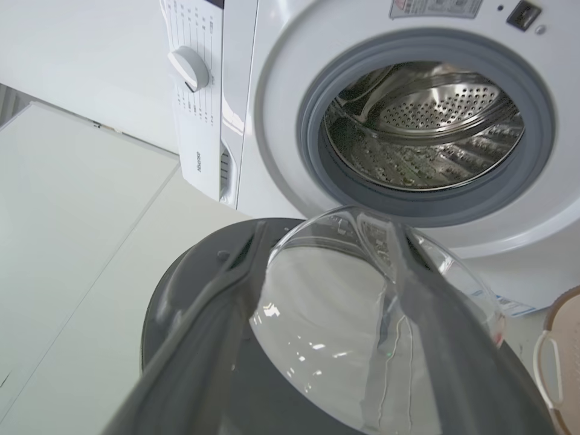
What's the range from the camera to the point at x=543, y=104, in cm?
29.5 cm

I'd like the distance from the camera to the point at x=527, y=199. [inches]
15.9 in

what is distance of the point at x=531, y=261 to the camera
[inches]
19.1 in

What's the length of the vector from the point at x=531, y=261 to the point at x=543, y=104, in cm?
31.8 cm

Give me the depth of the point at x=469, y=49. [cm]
28.3 cm

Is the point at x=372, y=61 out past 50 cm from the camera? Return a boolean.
False

